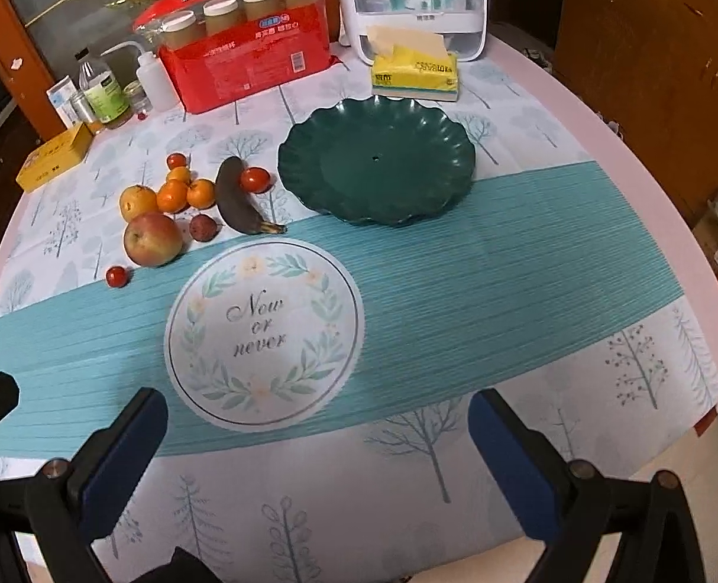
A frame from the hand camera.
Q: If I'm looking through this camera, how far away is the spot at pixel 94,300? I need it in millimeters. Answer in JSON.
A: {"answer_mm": 364}
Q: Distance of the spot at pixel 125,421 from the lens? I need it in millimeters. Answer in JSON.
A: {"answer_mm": 84}
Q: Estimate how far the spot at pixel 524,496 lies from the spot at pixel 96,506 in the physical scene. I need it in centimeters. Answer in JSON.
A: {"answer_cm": 11}
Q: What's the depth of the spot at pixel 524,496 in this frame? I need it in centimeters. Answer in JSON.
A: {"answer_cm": 8}
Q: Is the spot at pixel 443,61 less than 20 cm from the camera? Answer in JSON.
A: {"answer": false}
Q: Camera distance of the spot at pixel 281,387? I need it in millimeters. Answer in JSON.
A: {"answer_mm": 306}
